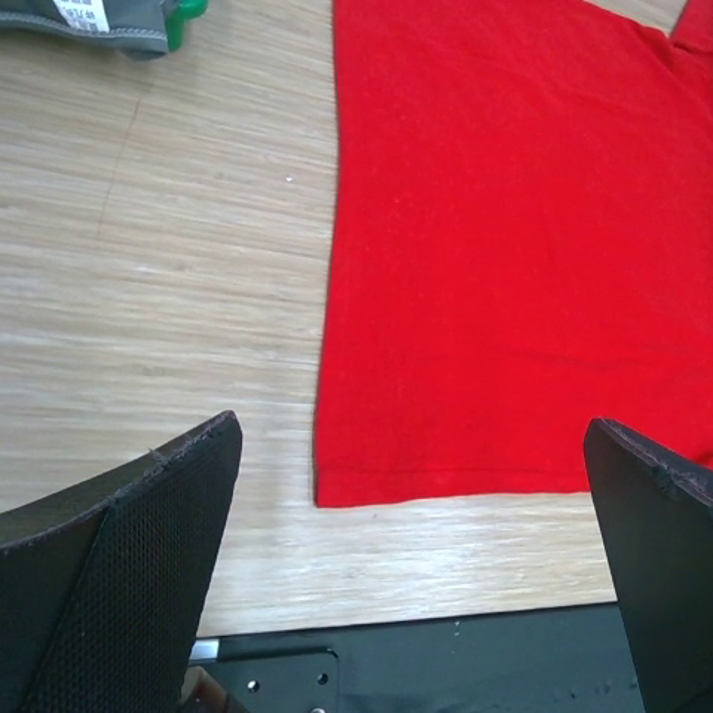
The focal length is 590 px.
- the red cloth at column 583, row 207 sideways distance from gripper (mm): 142 right
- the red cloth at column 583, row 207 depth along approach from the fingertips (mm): 353
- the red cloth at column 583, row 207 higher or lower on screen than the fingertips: higher
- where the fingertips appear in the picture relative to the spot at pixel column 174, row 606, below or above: above
